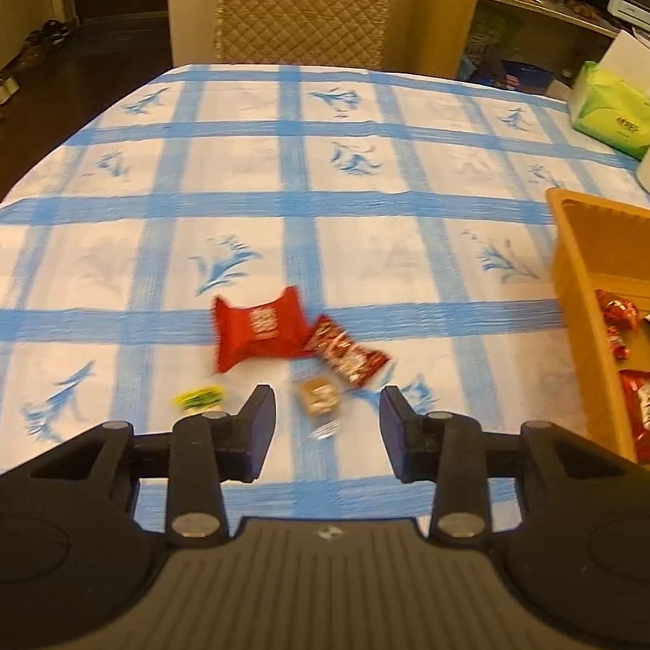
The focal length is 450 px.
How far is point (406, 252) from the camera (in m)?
0.357
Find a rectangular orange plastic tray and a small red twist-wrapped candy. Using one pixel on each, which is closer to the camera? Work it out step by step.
Rectangular orange plastic tray: pixel (632, 253), depth ≈ 35.0 cm
Small red twist-wrapped candy: pixel (271, 329), depth ≈ 27.4 cm
Depths: 27.4 < 35.0
Answer: small red twist-wrapped candy
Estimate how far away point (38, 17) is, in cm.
201.4
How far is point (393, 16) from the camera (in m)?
1.183
